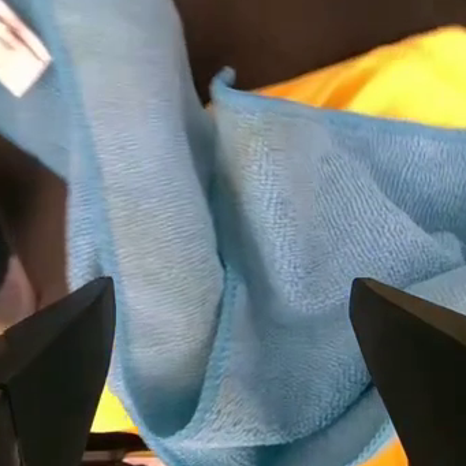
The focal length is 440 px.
Question: In the direction the gripper is pointing, how far off is the turquoise towel @ (304, 224)?
Answer: 4.7 centimeters

Question: Does aligning the hand with the turquoise towel @ (304, 224) involve moving right?
Answer: Yes

